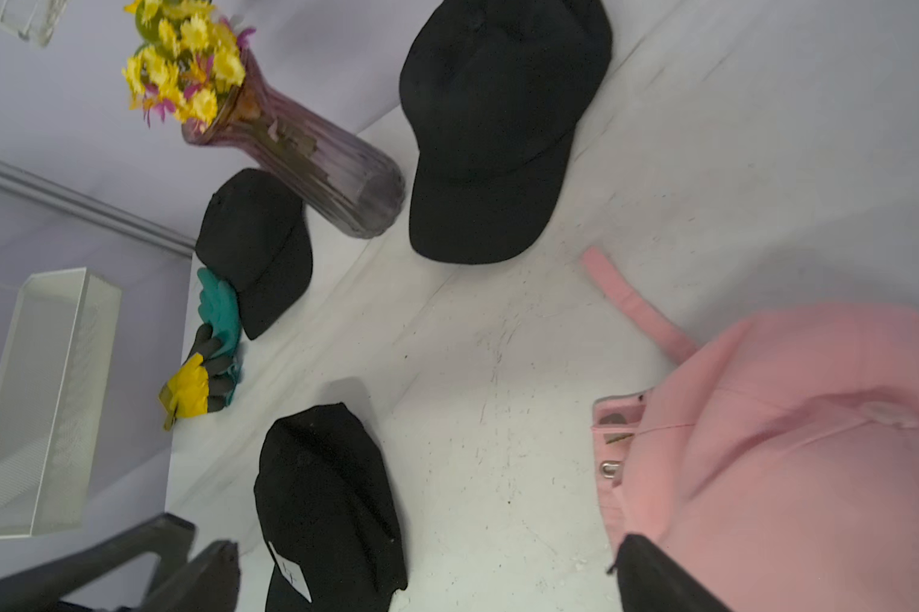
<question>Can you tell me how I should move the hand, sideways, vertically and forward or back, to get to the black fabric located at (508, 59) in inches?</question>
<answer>right 2.6, up 4.9 and forward 12.9</answer>
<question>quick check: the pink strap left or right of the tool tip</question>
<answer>right</answer>
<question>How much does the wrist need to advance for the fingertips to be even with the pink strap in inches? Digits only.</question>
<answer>7.6</answer>
